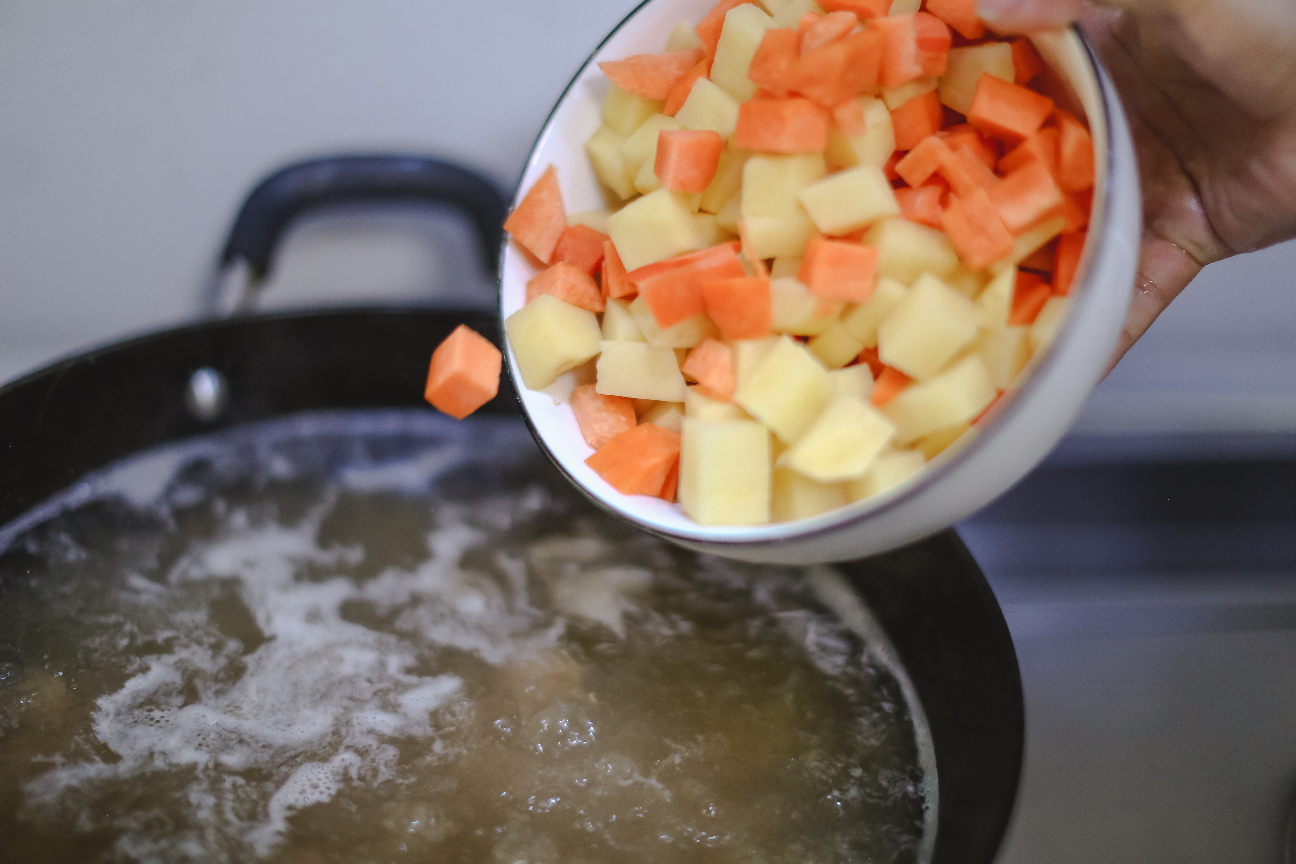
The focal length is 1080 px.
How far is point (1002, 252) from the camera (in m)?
0.207
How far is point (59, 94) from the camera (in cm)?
36.0
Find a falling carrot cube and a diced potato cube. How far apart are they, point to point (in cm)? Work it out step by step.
Falling carrot cube: pixel (463, 373), depth ~ 23.5 cm
Diced potato cube: pixel (840, 441), depth ~ 20.4 cm
Gap across the image ~ 7.8 cm
Depth gap = 23.5 - 20.4 = 3.1 cm
Total distance = sqrt(gap across the image**2 + depth gap**2) = sqrt(7.8**2 + 3.1**2) = 8.4 cm
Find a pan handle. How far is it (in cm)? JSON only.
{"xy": [346, 188], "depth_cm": 34.4}
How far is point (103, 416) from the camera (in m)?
0.332
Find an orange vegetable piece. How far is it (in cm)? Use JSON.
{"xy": [651, 71], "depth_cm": 24.0}
